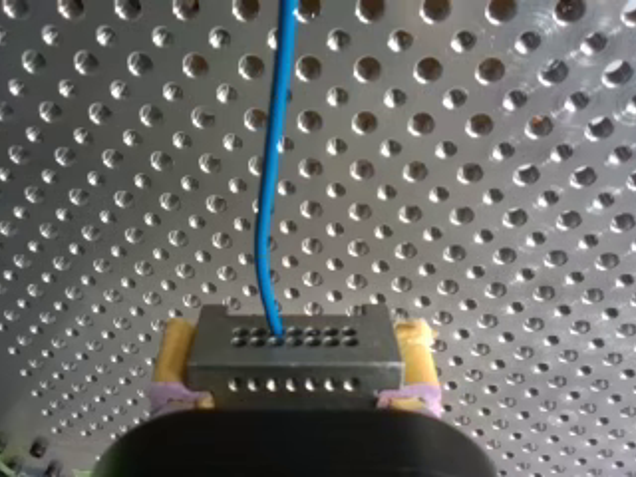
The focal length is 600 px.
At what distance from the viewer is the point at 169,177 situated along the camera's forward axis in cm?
24.1

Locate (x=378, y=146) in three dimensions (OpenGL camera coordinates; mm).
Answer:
(22, 34, -224)

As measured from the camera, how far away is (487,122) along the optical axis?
0.216 metres

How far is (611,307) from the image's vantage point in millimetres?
265

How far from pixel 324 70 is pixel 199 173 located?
0.219ft

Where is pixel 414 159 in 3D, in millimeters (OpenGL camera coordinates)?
(36, 29, -226)

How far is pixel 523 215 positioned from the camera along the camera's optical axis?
24.1 centimetres

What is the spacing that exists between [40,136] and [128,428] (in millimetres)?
205

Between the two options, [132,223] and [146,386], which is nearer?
[132,223]

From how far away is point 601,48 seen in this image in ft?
0.640

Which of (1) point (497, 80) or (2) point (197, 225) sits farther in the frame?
(2) point (197, 225)

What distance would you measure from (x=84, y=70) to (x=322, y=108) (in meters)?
0.088

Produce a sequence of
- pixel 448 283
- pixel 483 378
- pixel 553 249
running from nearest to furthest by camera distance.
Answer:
pixel 553 249
pixel 448 283
pixel 483 378

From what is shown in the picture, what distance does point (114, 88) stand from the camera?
8.61 inches

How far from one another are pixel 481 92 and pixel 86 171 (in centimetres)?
15.6

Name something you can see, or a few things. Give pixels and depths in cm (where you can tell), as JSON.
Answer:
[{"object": "connector", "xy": [291, 360], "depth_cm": 11.1}, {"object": "blue cable", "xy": [273, 187]}]

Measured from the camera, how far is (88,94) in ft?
0.722

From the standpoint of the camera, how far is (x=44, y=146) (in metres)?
0.236
